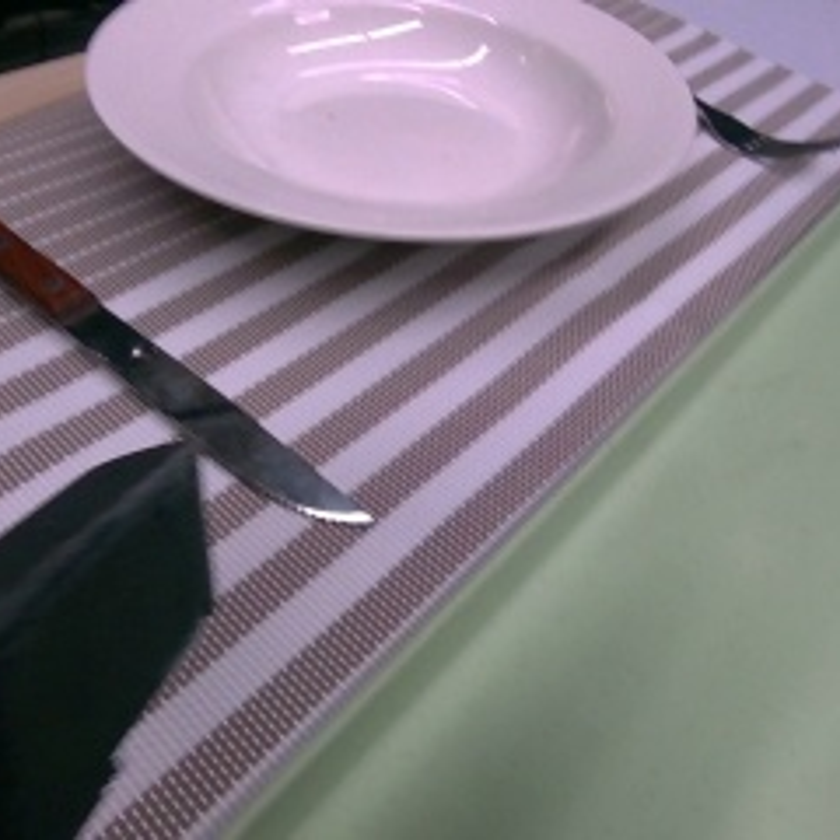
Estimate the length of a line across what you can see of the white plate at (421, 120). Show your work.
Physical span: about 19.2 cm
Edges: (106, 120), (691, 120)
Span in pixels = 691 - 106 = 585 px
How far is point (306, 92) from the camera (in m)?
0.302
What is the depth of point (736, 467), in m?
0.208
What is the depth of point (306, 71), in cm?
30.5
